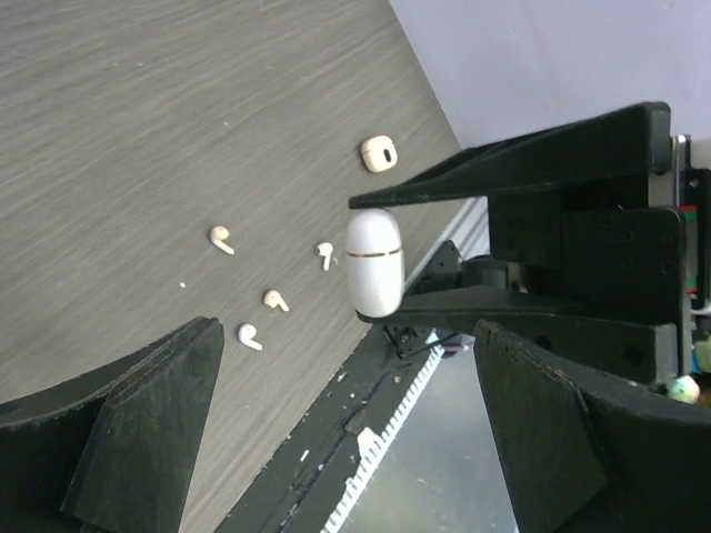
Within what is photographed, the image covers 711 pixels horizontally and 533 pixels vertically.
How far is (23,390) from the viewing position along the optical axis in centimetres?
31.2

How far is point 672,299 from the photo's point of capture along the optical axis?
146 millimetres

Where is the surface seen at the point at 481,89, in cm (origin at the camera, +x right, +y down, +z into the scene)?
(20.1, -28.9, 69.8)

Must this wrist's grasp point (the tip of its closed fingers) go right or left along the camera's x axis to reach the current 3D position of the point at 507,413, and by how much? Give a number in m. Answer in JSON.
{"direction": "right", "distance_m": 0.044}

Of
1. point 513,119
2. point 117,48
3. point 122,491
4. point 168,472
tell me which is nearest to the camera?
point 122,491

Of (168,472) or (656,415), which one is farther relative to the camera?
(168,472)

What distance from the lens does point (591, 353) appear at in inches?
6.26

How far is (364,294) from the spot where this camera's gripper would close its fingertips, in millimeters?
29

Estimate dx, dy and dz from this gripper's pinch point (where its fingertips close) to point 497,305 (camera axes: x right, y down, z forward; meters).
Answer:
(0.063, -0.003, 0.035)

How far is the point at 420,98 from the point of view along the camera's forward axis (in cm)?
67.3

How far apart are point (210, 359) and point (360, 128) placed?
0.492 meters

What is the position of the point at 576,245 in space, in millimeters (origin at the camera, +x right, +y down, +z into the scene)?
(90, -9, 178)

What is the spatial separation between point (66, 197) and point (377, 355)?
368 millimetres

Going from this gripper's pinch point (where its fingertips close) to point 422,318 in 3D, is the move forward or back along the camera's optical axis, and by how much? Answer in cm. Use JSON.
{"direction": "forward", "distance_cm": 4.2}

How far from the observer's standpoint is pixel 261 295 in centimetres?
45.2

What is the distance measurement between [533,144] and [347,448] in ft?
1.409

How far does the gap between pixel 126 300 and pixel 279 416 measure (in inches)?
7.49

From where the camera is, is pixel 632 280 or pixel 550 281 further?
pixel 550 281

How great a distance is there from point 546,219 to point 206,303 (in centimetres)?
31.9

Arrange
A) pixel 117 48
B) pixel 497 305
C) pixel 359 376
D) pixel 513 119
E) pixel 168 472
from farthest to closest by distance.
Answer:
pixel 513 119 → pixel 359 376 → pixel 117 48 → pixel 497 305 → pixel 168 472

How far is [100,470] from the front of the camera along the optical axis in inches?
3.05

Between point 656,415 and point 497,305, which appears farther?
point 497,305

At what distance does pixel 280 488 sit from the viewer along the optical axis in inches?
17.32

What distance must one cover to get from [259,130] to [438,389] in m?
0.420

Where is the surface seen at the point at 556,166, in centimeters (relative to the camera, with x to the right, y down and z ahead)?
(7.3, -3.8, 15.8)

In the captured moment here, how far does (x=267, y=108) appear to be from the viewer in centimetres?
48.1

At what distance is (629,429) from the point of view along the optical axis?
0.216 feet
